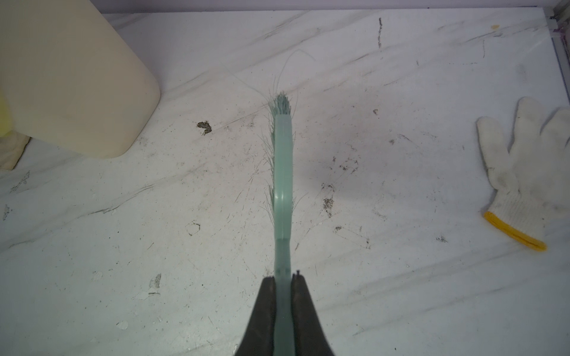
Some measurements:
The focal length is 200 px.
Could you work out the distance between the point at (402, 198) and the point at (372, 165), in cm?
6.1 cm
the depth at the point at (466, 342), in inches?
9.4 in
